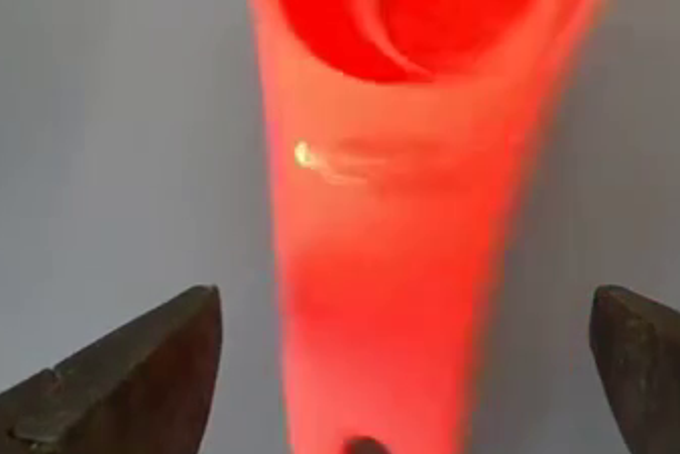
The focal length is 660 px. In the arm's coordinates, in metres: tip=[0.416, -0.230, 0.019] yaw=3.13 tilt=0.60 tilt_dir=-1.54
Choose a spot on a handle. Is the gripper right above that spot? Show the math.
Handle: at (374, 333)
Where the gripper would land: (409, 314)
Gap right in the picture ≈ -0.006 m
Gap up in the picture ≈ -0.004 m
Picture right, in the arm's axes = (cos(yaw), sin(yaw)) = (cos(3.13), sin(3.13)) = (-1.000, 0.012)
Picture up, in the arm's axes = (-sin(yaw), cos(yaw)) = (-0.012, -1.000)
Move = gap right * picture right + gap up * picture up = -0.006 * (-1.000, 0.012) + (-0.004) * (-0.012, -1.000) = (0.006, 0.004) m
Goal = tip + move = (0.416, -0.230) + (0.006, 0.004) = (0.422, -0.226) m
Length of the move = sqrt(0.006^2 + 0.004^2) = 0.007 m
Lined up (within 0.02 m)? 0.007 < 0.02, so yes
